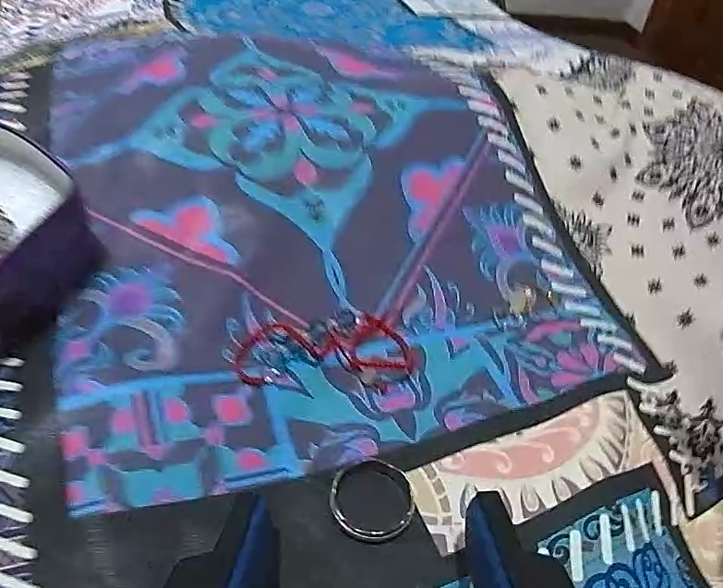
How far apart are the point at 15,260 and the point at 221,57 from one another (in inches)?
5.57

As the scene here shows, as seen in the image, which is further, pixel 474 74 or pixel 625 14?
pixel 625 14

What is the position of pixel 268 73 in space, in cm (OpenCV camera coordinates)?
(-4.0, -9.7, 23.3)

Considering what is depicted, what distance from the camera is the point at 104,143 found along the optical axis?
0.20 meters

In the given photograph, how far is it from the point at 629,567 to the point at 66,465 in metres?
0.15

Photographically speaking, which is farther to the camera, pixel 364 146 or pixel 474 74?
pixel 474 74

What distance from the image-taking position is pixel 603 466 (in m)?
0.15

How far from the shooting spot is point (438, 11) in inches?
20.66

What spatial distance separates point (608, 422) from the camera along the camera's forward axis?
165mm

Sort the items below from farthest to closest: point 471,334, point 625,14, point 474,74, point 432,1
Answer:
point 625,14 → point 432,1 → point 474,74 → point 471,334

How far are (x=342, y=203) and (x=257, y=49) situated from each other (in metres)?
0.11

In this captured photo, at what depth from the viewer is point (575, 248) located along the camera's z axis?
0.747ft

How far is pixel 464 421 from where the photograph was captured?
0.525ft

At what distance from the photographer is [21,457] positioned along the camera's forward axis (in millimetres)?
126

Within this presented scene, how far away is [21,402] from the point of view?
0.14 m

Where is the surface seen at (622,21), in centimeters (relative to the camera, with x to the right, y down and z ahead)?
(102.7, -112.8, 192.1)

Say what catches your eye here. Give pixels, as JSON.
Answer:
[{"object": "silver ring", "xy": [371, 498]}, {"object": "red thread necklace", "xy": [319, 349]}]

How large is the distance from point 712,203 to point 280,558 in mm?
228
